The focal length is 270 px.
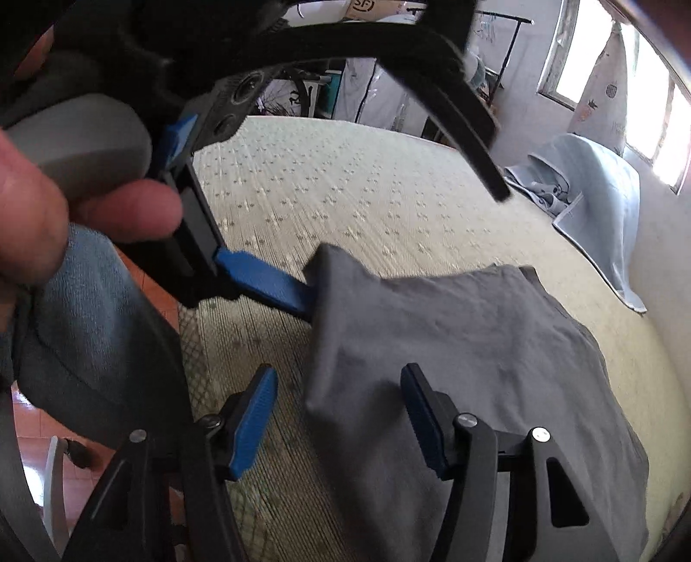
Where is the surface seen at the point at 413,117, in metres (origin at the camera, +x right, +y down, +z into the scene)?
(0.320, -0.807, 0.951)

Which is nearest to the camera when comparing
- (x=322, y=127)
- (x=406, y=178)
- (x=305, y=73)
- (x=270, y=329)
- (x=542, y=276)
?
(x=270, y=329)

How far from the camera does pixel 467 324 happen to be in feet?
0.601

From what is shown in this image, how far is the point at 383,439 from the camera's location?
0.380 ft

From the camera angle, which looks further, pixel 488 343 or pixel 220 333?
pixel 488 343

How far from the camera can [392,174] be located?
410 millimetres

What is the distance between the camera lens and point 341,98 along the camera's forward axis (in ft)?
3.306

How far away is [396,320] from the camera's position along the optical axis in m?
0.166

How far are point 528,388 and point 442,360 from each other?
85mm

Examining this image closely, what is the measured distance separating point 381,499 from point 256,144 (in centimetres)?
50.2

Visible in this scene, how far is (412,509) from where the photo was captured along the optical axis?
0.308ft

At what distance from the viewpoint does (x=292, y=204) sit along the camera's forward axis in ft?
0.890

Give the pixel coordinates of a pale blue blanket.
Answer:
[605, 208]

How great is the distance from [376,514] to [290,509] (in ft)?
0.132

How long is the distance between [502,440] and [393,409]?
0.220 ft

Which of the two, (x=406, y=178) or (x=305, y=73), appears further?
(x=305, y=73)

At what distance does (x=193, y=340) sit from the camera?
5.70 inches

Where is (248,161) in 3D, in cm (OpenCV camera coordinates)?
(-13.5, -20.3, 33.7)
